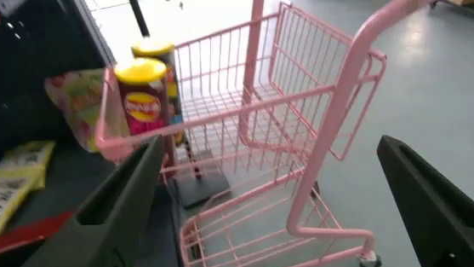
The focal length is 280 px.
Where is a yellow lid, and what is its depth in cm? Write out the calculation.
Location: (144, 71)
Edge pixels: (116, 77), (164, 65)
Size in the image = sqrt((164 - 116)^2 + (77 - 65)^2) = 49 px
Actual size: about 6.5 cm
Distance = focal length * actual size / size in the image = 280 * 6.5 / 49 = 37.1 cm
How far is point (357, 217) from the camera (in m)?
1.132
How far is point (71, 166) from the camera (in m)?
0.715
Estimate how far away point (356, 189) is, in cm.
122.9
